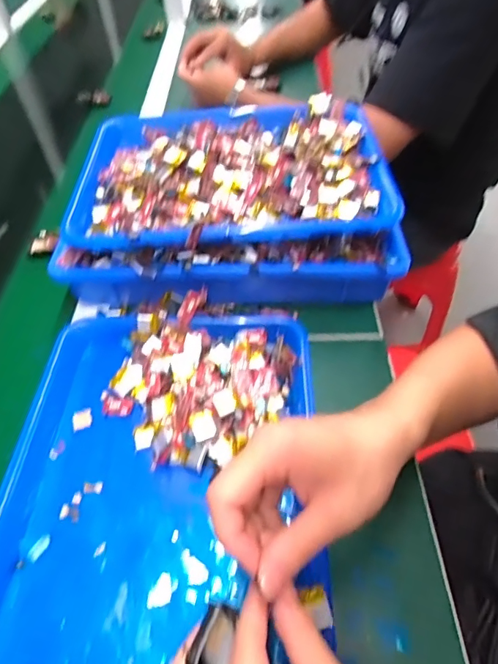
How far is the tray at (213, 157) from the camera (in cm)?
51.2
